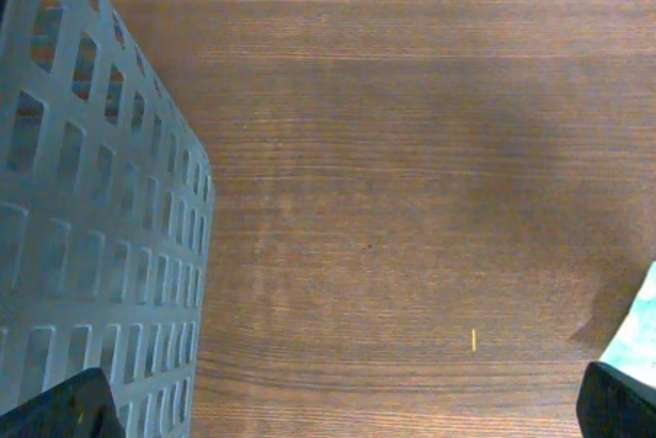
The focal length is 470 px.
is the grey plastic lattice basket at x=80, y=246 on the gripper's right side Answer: no
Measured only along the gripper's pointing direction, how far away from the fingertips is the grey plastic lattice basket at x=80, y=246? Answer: 3.4 inches
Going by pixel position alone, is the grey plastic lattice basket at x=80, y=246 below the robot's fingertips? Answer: no
